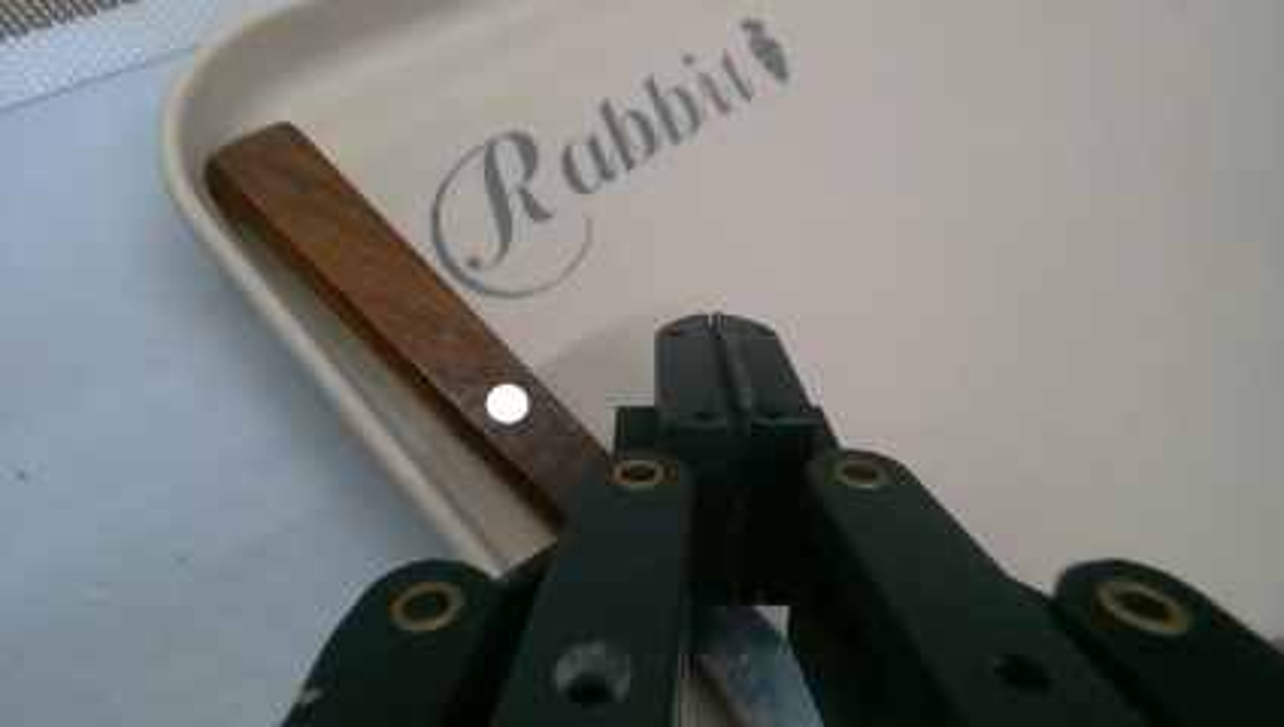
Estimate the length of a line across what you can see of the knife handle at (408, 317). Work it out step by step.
Physical size ≈ 1.5 cm
Edges: (373, 353), (444, 282)
Size in the image = sqrt((444 - 373)^2 + (353 - 282)^2) = 100 px
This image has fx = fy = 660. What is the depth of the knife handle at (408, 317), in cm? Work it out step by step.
Depth = focal length * physical size / size in the image = 660 * 1.5 / 100 = 9.9 cm
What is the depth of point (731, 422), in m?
0.079
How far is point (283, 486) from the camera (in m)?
0.097
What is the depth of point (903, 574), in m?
0.057
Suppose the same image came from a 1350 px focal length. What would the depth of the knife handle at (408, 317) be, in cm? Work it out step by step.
Depth = focal length * physical size / size in the image = 1350 * 1.5 / 100 = 20.2 cm
